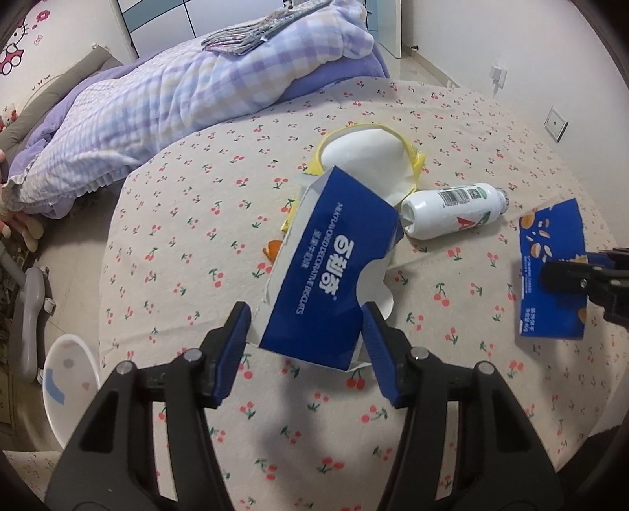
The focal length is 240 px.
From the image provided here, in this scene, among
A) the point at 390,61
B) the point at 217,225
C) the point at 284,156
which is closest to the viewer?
the point at 217,225

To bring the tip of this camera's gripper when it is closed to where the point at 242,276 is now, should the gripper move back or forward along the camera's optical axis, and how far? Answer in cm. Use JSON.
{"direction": "forward", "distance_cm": 6.1}

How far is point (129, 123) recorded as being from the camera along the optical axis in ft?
1.218

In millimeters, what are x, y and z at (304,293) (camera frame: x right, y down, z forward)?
(-1, 19, 102)

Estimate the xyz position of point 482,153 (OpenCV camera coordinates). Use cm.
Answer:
(24.0, -12.8, 24.3)

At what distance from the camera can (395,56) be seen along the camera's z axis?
146.6cm

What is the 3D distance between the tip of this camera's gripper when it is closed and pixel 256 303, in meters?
0.060

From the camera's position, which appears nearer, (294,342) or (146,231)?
(294,342)

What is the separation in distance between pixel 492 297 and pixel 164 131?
543 mm

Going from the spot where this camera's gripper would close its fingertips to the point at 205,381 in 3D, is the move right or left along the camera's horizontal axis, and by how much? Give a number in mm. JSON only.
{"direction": "left", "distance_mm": 32}

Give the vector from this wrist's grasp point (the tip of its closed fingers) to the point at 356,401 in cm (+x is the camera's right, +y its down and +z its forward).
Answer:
(3.4, 6.5, 0.2)

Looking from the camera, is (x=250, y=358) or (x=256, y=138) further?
(x=256, y=138)

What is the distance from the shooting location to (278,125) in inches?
11.91

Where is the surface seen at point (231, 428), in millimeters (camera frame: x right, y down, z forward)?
(-52, 126, 129)

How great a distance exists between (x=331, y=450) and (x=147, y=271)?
228mm

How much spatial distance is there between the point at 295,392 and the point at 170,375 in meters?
0.103

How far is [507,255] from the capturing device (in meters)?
0.168

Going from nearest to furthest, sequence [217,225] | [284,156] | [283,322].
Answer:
[283,322] < [217,225] < [284,156]

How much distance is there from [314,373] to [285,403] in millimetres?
29

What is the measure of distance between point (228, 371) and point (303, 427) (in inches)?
3.68

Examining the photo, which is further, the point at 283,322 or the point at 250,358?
the point at 250,358

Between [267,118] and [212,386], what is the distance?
1.139ft

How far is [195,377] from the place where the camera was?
6.5 centimetres

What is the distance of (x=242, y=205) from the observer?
0.764 ft

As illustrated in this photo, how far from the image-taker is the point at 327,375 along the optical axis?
144mm

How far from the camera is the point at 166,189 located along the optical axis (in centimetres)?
27.0

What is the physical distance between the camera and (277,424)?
12.9 cm
